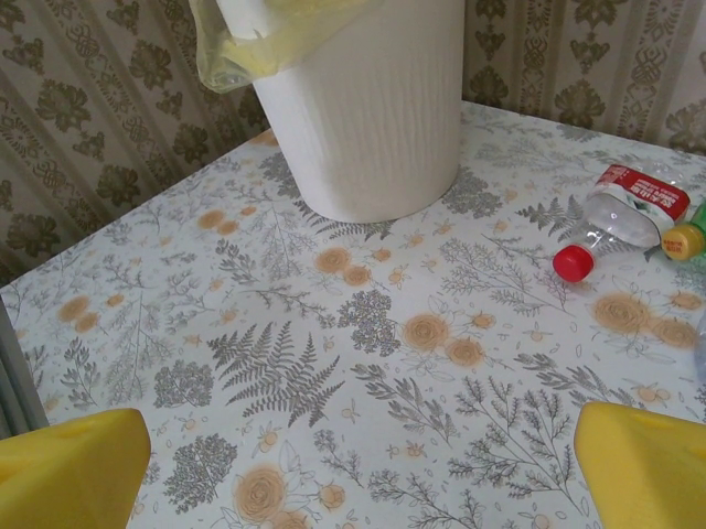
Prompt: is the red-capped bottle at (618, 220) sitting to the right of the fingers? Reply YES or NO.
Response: YES

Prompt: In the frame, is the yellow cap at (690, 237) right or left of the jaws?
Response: right

